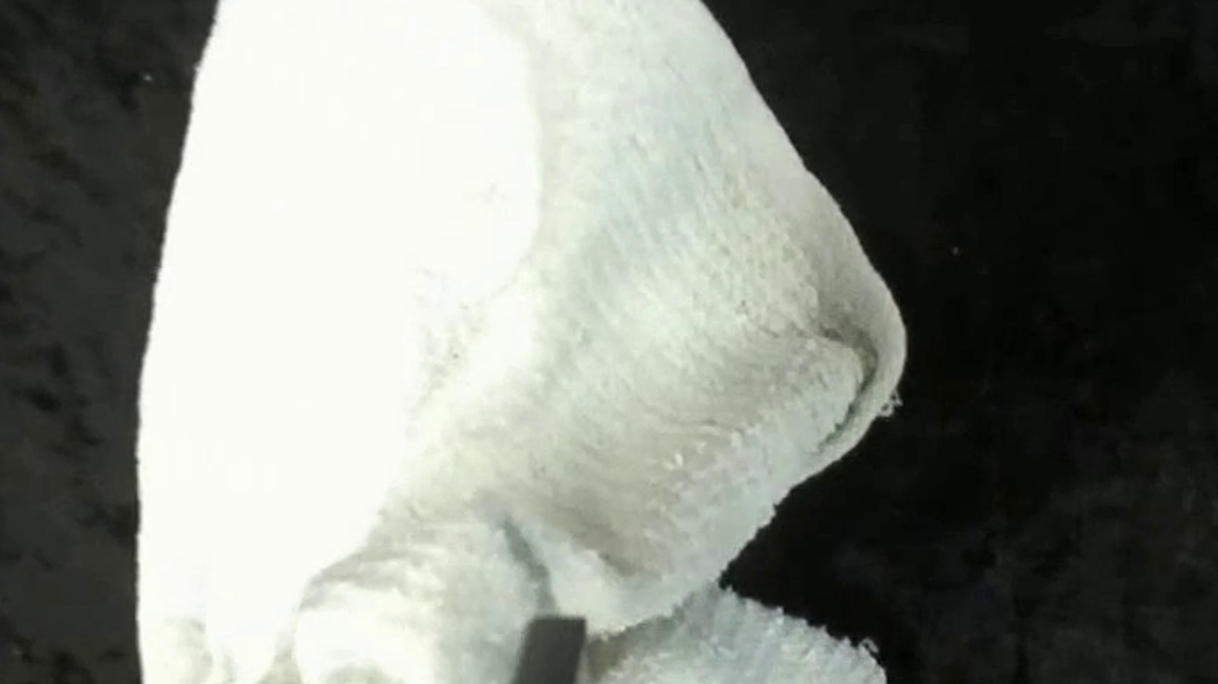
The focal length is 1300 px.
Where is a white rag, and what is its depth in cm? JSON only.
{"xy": [527, 329], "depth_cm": 21.7}
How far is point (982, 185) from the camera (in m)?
0.240
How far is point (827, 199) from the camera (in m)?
0.237
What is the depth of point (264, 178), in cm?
22.2
